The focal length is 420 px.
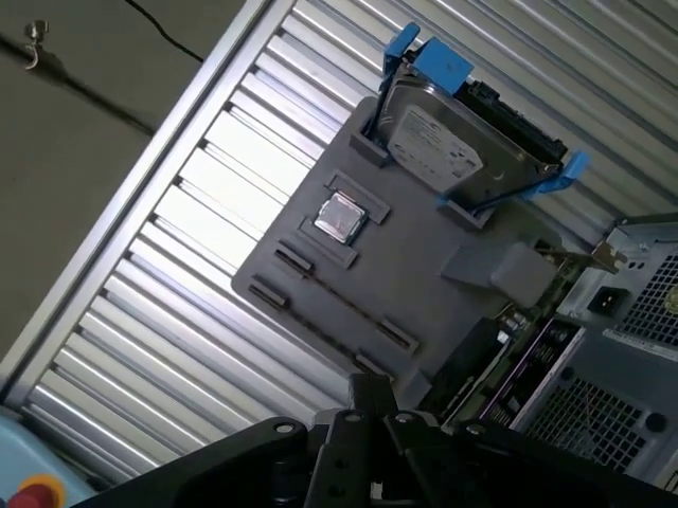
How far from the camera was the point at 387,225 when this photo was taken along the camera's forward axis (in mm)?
361

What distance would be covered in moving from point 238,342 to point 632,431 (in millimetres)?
288

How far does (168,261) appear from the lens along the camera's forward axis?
1.200ft

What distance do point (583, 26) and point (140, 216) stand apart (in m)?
0.424

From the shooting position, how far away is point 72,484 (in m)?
0.331

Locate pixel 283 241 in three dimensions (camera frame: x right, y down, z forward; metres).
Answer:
(-0.048, -0.014, 0.357)

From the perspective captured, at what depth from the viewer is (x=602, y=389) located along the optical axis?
0.867 feet

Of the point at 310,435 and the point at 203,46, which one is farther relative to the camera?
the point at 203,46

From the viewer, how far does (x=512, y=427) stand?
12.47 inches

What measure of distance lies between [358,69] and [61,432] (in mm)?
414

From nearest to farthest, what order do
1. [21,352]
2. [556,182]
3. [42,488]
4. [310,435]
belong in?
[310,435] → [556,182] → [42,488] → [21,352]

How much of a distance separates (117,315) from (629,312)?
41.6cm

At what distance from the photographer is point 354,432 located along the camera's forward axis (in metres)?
0.106

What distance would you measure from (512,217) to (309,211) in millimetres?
176

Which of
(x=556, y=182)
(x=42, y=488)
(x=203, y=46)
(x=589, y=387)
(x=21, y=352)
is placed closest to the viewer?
(x=556, y=182)

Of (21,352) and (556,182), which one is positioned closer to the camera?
(556,182)

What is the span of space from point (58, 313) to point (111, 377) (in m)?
0.074

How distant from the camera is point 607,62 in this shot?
0.367 m

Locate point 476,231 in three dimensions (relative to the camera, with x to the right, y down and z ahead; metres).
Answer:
(0.118, -0.024, 0.362)

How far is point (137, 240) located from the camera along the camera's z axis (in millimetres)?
365

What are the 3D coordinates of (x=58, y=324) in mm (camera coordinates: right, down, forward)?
(-248, 58, 366)

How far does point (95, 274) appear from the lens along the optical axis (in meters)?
0.364
